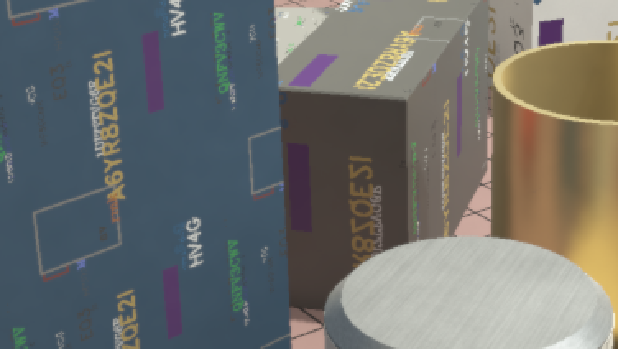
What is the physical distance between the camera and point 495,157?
1.630ft

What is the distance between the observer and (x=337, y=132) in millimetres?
529

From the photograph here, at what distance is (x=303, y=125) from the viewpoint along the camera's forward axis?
0.532 meters

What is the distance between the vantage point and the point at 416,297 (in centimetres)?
31.8

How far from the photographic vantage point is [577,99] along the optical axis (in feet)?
1.760
